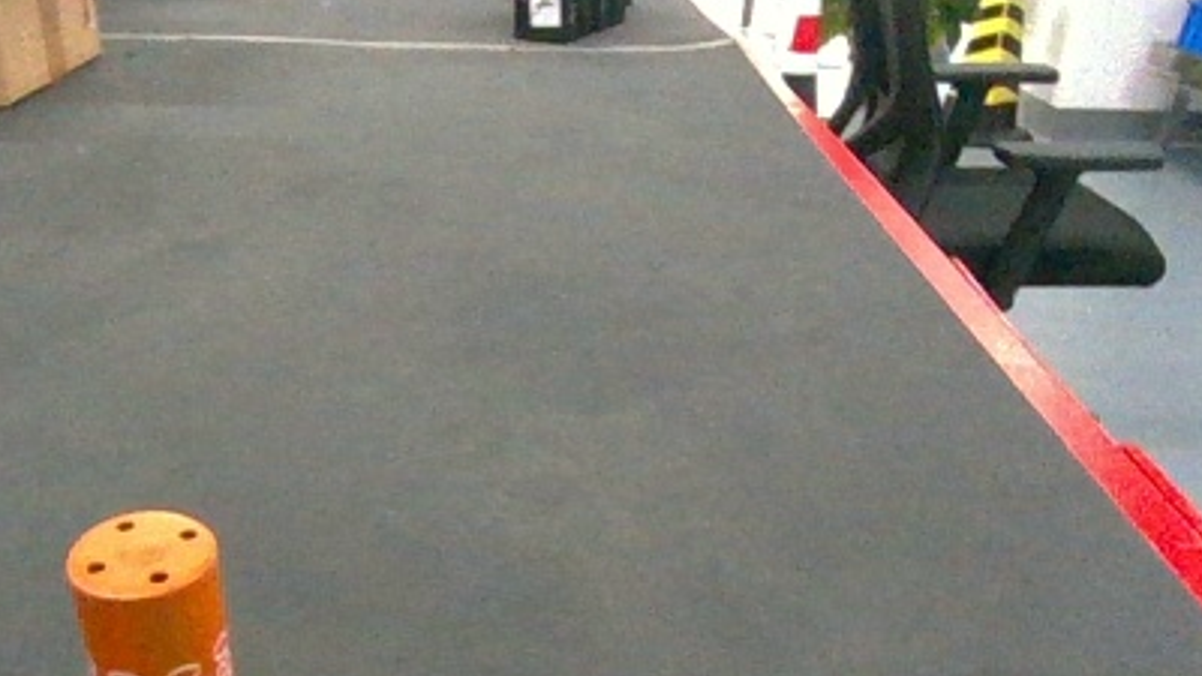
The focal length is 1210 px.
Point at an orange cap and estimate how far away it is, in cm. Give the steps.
Pixel: (145, 569)
Endpoints: (93, 666), (227, 633)
Size in the image = √((227 − 93)² + (666 − 633)²) = 138 px
Actual size ≈ 4.0 cm
Distance from the camera = focal length × actual size / size in the image = 1210 × 4.0 / 138 = 35.1 cm
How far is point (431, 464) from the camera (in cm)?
57.5
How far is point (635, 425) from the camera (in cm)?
61.6
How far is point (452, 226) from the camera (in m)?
0.88
